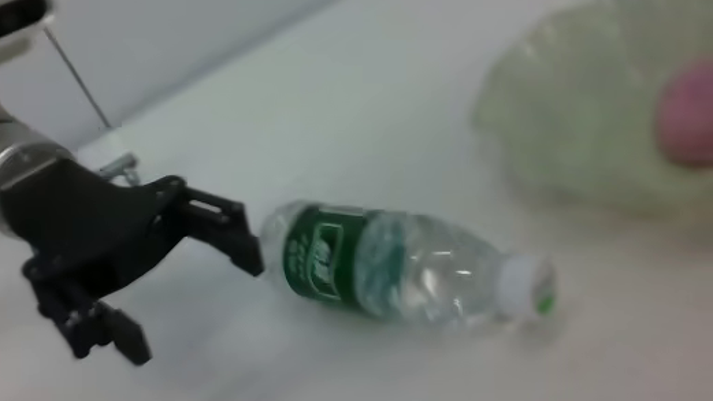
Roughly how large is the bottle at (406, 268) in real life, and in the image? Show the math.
True span: about 16.0 cm
Edges: (275, 252), (556, 287)
Apparent span = sqrt((556 - 275)^2 + (287 - 252)^2) = 283 px
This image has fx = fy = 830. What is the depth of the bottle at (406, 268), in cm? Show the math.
Distance from the camera = focal length * true span / apparent span = 830 * 16.0 / 283 = 46.9 cm
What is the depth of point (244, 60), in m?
0.909
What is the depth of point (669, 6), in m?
0.549
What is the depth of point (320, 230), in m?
0.473
